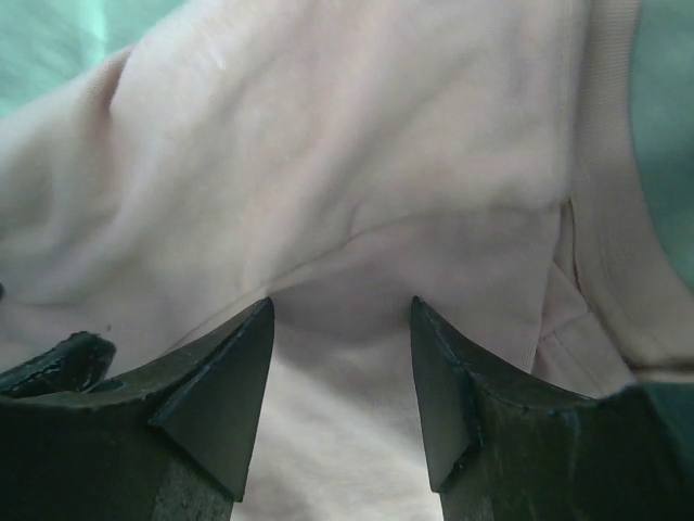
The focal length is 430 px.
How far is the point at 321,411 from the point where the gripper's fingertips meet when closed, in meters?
0.042

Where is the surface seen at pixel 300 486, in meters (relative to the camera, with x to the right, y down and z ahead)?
(-0.023, 0.095, 0.177)

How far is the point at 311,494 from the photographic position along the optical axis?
6.99 inches

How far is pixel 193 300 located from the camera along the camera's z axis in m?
0.155

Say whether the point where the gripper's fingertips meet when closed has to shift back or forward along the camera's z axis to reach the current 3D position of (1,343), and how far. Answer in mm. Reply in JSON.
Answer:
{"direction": "forward", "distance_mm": 21}

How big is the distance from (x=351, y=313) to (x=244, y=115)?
2.84 inches

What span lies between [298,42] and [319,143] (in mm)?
28

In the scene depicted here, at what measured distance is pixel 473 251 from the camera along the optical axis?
0.438ft

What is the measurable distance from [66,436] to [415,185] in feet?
0.343

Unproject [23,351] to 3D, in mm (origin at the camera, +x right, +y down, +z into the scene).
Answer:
(-134, 37, 170)

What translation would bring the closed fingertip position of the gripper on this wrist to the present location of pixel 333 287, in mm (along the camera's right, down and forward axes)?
(-2, -9, -7)

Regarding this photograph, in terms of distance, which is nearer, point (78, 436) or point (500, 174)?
point (78, 436)

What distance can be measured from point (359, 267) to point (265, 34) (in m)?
0.073

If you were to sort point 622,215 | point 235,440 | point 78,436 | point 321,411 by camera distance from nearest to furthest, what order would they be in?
1. point 78,436
2. point 235,440
3. point 622,215
4. point 321,411

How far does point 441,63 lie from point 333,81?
0.031 meters

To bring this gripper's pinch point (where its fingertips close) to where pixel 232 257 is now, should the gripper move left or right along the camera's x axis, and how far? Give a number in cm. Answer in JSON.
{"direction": "left", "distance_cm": 3.7}

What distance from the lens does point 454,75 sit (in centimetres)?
11.6

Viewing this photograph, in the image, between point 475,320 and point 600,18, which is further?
point 475,320

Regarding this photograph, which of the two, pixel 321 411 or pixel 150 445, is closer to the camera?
pixel 150 445

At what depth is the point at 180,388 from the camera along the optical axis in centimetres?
7.5

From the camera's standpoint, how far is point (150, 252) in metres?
0.149

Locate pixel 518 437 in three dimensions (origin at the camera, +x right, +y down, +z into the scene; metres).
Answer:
(0.020, 0.022, 0.051)

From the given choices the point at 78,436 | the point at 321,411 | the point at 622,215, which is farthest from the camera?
the point at 321,411

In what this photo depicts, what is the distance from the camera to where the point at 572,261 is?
0.446ft

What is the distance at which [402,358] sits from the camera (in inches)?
6.00

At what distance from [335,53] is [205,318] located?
10.1cm

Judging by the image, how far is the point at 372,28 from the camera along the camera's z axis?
0.375 ft
